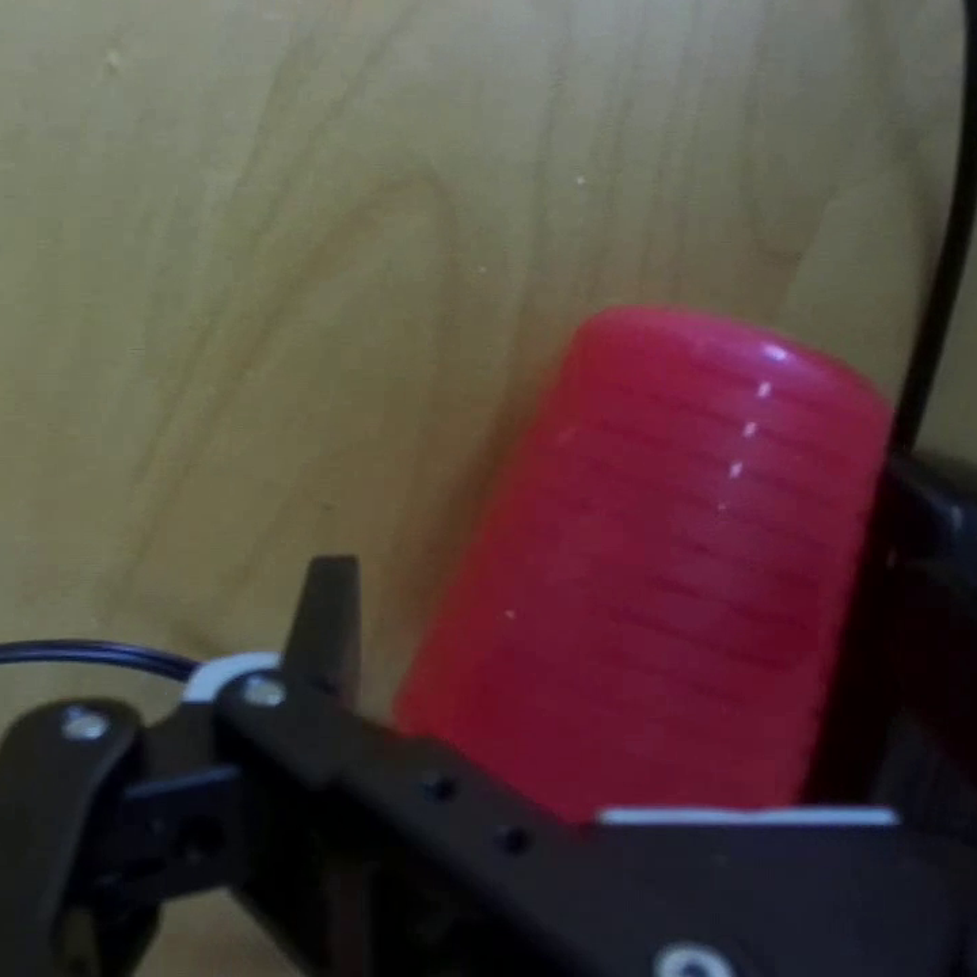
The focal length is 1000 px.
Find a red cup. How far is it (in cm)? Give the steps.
Position in the image: (628, 656)
Edges: (496, 494), (836, 653)
Apparent size = √((836 − 496)² + (653 − 494)²) = 375 px
Physical size ≈ 6.3 cm
Distance = focal length × physical size ÷ apparent size = 1000 × 6.3 ÷ 375 = 16.8 cm
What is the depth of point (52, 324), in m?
0.204
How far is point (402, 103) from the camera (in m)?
0.199
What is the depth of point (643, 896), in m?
0.076
